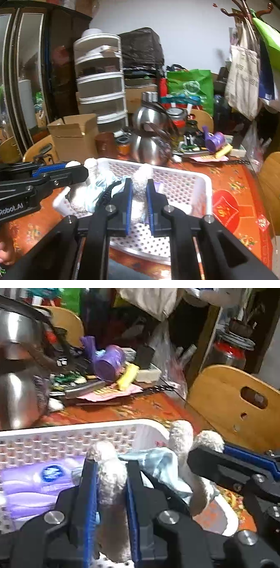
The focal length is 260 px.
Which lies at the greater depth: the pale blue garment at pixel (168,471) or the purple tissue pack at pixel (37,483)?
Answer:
purple tissue pack
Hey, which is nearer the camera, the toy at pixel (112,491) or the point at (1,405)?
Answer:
toy at pixel (112,491)
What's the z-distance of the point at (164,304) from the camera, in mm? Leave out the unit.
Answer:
769
